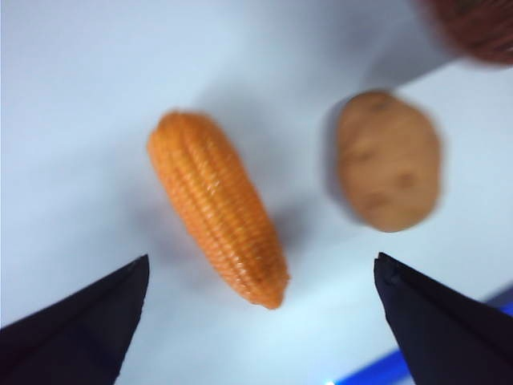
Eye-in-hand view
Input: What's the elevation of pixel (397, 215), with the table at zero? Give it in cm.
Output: It's 5.2 cm up.
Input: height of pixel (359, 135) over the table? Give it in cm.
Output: Its height is 4.9 cm.
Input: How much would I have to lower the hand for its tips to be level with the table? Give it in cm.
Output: The tips are 13.3 cm up.
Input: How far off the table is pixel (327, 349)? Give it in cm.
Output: Its height is 0.0 cm.
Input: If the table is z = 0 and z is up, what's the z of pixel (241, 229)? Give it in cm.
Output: Its height is 5.6 cm.
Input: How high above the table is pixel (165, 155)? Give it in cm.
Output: It's 5.5 cm up.
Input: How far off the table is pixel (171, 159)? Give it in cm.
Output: It's 5.7 cm up.
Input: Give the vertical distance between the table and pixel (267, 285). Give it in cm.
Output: It's 4.6 cm up.
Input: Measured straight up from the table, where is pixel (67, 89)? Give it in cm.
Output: It's 0.0 cm up.
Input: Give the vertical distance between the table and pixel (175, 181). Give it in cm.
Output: It's 5.6 cm up.
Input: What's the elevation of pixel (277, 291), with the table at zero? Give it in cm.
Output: It's 4.1 cm up.
